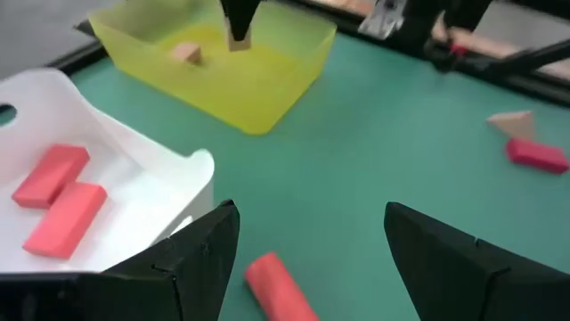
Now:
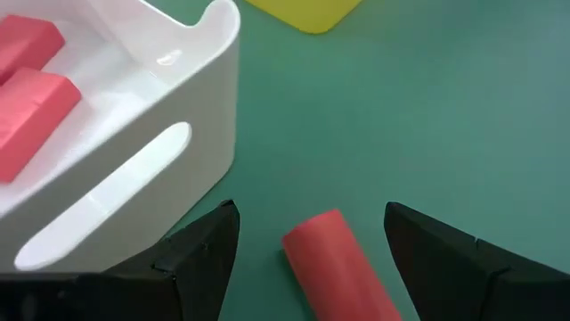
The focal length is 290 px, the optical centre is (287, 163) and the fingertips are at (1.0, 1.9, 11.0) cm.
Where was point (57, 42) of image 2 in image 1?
[86, 159]
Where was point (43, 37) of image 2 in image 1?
[78, 158]
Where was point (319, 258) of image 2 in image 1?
[266, 281]
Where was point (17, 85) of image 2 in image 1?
[69, 196]
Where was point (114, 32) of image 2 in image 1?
[126, 151]
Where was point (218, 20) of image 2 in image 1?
[203, 161]
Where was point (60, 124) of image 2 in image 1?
[95, 216]
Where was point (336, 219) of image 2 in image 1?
[274, 259]
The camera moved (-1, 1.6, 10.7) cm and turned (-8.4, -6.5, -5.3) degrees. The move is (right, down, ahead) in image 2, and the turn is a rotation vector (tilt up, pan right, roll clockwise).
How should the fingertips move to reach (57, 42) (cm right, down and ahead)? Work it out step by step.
Same point in image 1: (86, 159)
Lens distortion: small
With the camera's turn undone = (86, 159) rotated by (8.4, 6.5, 5.3) degrees = (132, 102)
Parallax in x = 132 - 57 = 75 px
Pixels from centre = 132 - 287 = -155 px
Depth = (focal length × move right - pixels from centre × move ahead) / parallax = (290 × (-1) - (-155) × 10.7) / 75 = (-290 - (-1658.5)) / 75 = 1368.5 / 75 = 18.2 cm
Right of the camera ≈ -14.7 cm
Down from the camera ≈ -7.7 cm
Offset = (right, down, depth) - fingertips = (-14.7, -7.7, 18.2) - (1.0, 1.9, 11.0) = (-15.7, -9.6, 7.2) cm
Between the fingers? no
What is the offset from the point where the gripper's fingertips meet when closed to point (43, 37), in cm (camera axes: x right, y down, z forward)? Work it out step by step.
Same point in image 1: (78, 158)
Lens distortion: small
With the camera's turn undone = (78, 158) rotated by (8.4, 6.5, 5.3) degrees = (124, 100)
Parallax in x = 124 - 43 = 81 px
Pixels from centre = 124 - 287 = -163 px
Depth = (focal length × move right - pixels from centre × move ahead) / parallax = (290 × (-1) - (-163) × 10.7) / 81 = (-290 - (-1744.1)) / 81 = 1454.1 / 81 = 18.0 cm
Right of the camera ≈ -15.4 cm
Down from the camera ≈ -7.9 cm
Offset = (right, down, depth) - fingertips = (-15.4, -7.9, 18.0) - (1.0, 1.9, 11.0) = (-16.4, -9.8, 7.0) cm
Between the fingers? no
